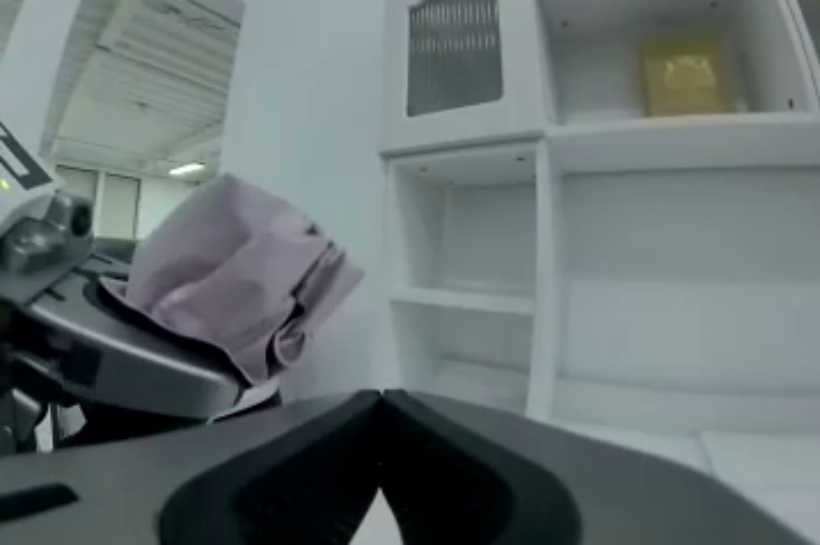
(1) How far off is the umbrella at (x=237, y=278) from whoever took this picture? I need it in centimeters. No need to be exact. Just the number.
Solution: 13
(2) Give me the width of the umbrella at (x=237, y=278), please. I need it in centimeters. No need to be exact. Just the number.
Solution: 8
